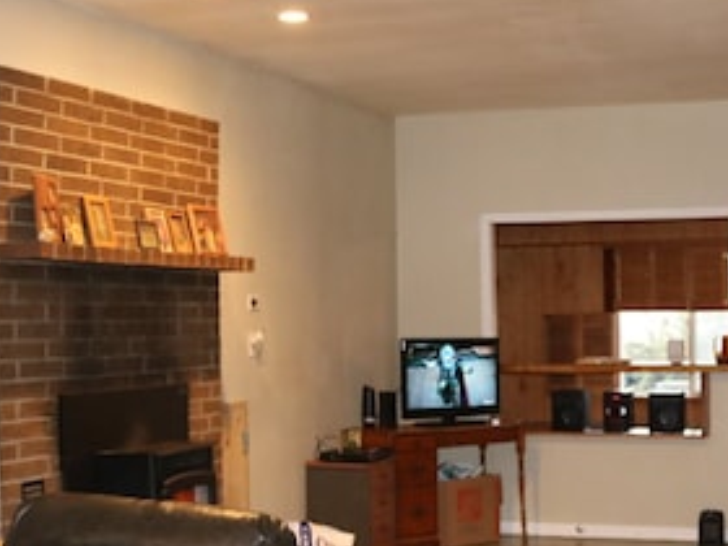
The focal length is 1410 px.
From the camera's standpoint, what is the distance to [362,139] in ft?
28.9

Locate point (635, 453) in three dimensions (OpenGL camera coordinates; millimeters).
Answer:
(1701, -1131, -8699)

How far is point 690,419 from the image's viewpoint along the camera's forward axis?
9.13 metres

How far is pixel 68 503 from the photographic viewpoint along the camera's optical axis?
310 centimetres

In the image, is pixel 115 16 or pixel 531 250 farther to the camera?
pixel 531 250

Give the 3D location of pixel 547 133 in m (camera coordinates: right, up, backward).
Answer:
(1.17, 0.89, -8.92)

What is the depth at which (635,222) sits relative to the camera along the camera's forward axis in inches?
359

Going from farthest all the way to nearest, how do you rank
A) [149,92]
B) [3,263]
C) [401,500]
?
[401,500], [149,92], [3,263]

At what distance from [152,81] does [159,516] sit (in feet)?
12.4

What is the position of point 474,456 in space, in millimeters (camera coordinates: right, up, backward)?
(707, -1170, -8938)

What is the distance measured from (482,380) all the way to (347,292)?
1000 millimetres

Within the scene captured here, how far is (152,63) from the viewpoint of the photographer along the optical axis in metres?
6.46

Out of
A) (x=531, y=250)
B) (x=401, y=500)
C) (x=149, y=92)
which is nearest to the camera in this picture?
(x=149, y=92)

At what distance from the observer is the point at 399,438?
800 centimetres

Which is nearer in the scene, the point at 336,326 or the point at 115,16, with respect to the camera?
the point at 115,16

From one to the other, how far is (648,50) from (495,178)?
7.40 feet

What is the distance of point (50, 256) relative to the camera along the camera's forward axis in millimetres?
5218

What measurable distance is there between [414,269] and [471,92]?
4.79ft

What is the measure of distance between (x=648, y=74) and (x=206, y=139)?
2.51 meters

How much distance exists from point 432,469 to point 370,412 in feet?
1.82

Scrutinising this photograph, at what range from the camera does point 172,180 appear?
6.31 m

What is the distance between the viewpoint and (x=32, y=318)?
546 cm
